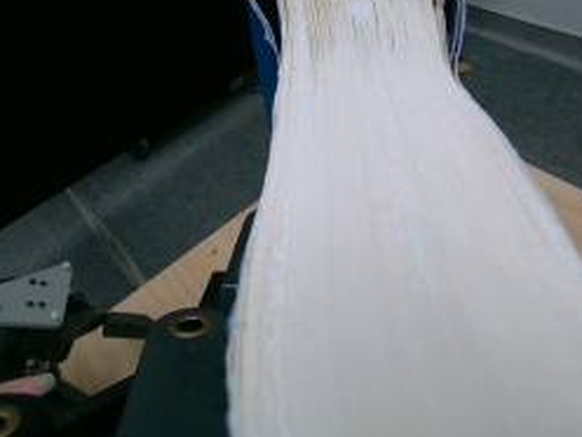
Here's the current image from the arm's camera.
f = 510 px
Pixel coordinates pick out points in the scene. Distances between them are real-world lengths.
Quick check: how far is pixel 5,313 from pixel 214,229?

107.3cm

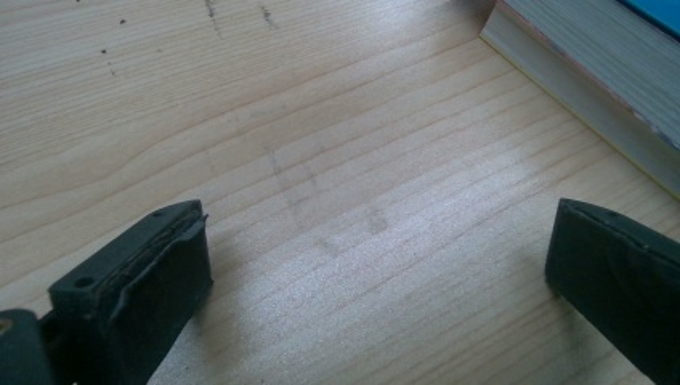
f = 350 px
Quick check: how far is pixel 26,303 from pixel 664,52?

18.5cm

